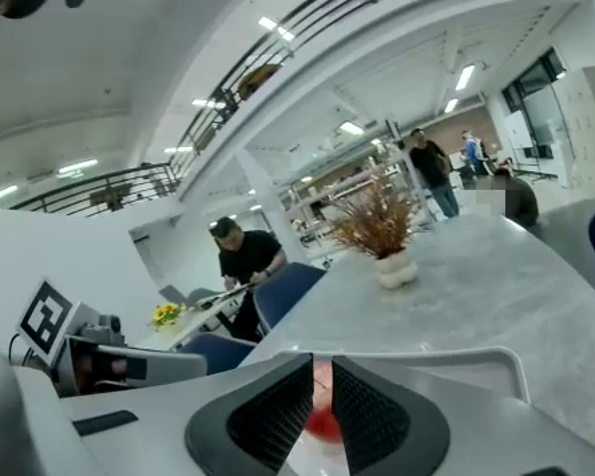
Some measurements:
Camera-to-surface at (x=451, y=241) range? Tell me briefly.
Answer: The surface at (x=451, y=241) is at a depth of 496 mm.
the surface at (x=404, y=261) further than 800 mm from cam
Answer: no
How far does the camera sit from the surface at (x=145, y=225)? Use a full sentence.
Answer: Seen from the camera, the surface at (x=145, y=225) lies at a depth of 3627 mm.
